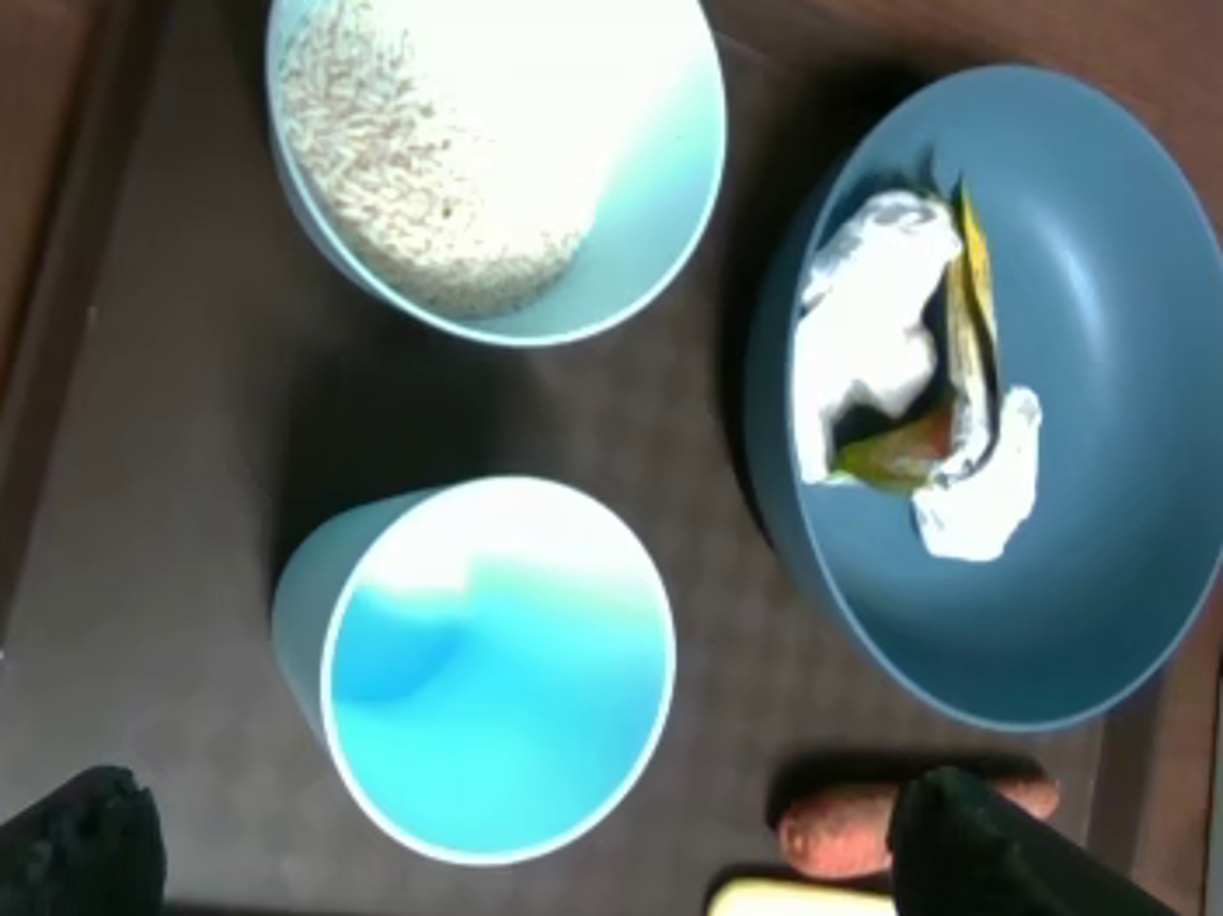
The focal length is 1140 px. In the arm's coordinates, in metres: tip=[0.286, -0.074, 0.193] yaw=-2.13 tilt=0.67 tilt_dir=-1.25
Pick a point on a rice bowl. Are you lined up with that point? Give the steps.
Rice bowl: at (493, 88)
Where the gripper would land, going straight down: (137, 601)
Gap right in the picture ~ 0.085 m
Gap up in the picture ~ 0.135 m
Picture right, in the arm's axes = (cos(yaw), sin(yaw)) = (cos(-2.13), sin(-2.13)) = (-0.531, -0.848)
Picture up, in the arm's axes = (-sin(yaw), cos(yaw)) = (0.848, -0.531)
Move = gap right * picture right + gap up * picture up = 0.085 * (-0.531, -0.848) + 0.135 * (0.848, -0.531) = (0.069, -0.144) m
Goal = tip + move = (0.286, -0.074) + (0.069, -0.144) = (0.355, -0.218) m
Distance to move = sqrt(0.069**2 + (-0.144)**2) = 0.160 m
Lined up (within 0.02 m)? 0.160 >= 0.02, so no
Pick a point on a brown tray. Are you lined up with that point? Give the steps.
Brown tray: at (60, 503)
Where the gripper would land, going straight down: (137, 601)
Gap right in the picture ~ -0.018 m
Gap up in the picture ~ 0.023 m
Picture right, in the arm's axes = (cos(yaw), sin(yaw)) = (cos(-2.13), sin(-2.13)) = (-0.531, -0.848)
Picture up, in the arm's axes = (-sin(yaw), cos(yaw)) = (0.848, -0.531)
Move = gap right * picture right + gap up * picture up = -0.018 * (-0.531, -0.848) + 0.023 * (0.848, -0.531) = (0.029, 0.003) m
Goal = tip + move = (0.286, -0.074) + (0.029, 0.003) = (0.315, -0.071) m
Distance to move = sqrt(0.029**2 + 0.003**2) = 0.029 m
Lined up (within 0.02 m)? 0.029 >= 0.02, so no
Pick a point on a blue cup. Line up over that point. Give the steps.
Blue cup: at (468, 670)
Where the gripper would land, going straight down: (137, 601)
Gap right in the picture ~ 0.082 m
Gap up in the picture ~ -0.020 m
Picture right, in the arm's axes = (cos(yaw), sin(yaw)) = (cos(-2.13), sin(-2.13)) = (-0.531, -0.848)
Picture up, in the arm's axes = (-sin(yaw), cos(yaw)) = (0.848, -0.531)
Move = gap right * picture right + gap up * picture up = 0.082 * (-0.531, -0.848) + (-0.020) * (0.848, -0.531) = (-0.061, -0.059) m
Goal = tip + move = (0.286, -0.074) + (-0.061, -0.059) = (0.225, -0.133) m
Distance to move = sqrt((-0.061)**2 + (-0.059)**2) = 0.085 m
Lined up before moving (within 0.02 m)? 0.085 >= 0.02, so no
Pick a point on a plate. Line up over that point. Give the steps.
Plate: at (1109, 503)
Where the gripper would land, going straight down: (137, 601)
Gap right in the picture ~ 0.326 m
Gap up in the picture ~ 0.024 m
Picture right, in the arm's axes = (cos(yaw), sin(yaw)) = (cos(-2.13), sin(-2.13)) = (-0.531, -0.848)
Picture up, in the arm's axes = (-sin(yaw), cos(yaw)) = (0.848, -0.531)
Move = gap right * picture right + gap up * picture up = 0.326 * (-0.531, -0.848) + 0.024 * (0.848, -0.531) = (-0.153, -0.289) m
Goal = tip + move = (0.286, -0.074) + (-0.153, -0.289) = (0.133, -0.363) m
Distance to move = sqrt((-0.153)**2 + (-0.289)**2) = 0.327 m
Lined up before moving (within 0.02 m)? 0.327 >= 0.02, so no
